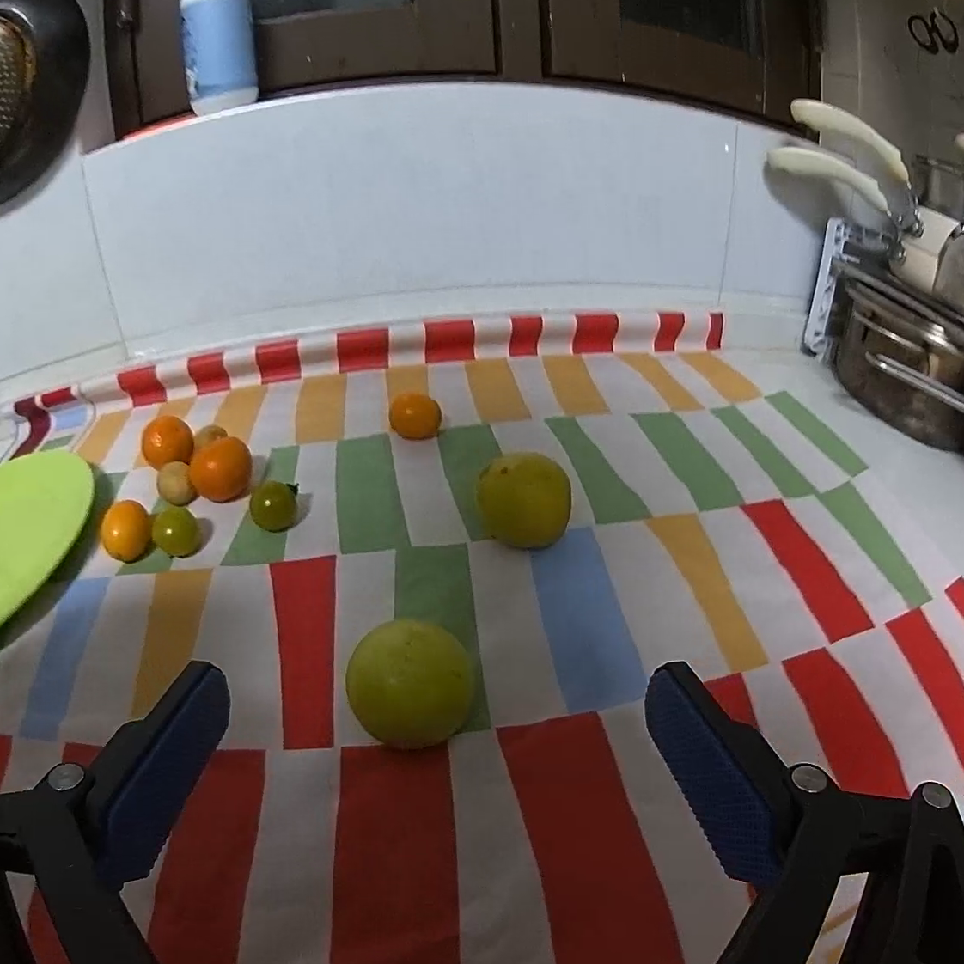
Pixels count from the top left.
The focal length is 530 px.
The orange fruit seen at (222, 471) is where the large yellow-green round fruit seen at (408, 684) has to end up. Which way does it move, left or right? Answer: left
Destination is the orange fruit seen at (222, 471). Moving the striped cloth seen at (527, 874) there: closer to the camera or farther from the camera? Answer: farther
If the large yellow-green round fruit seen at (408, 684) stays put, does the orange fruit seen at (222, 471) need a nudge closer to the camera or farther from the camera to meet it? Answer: closer
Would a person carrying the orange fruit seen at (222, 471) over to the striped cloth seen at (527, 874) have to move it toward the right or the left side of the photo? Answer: right
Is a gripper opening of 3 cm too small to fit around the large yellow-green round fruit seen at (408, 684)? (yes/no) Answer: yes
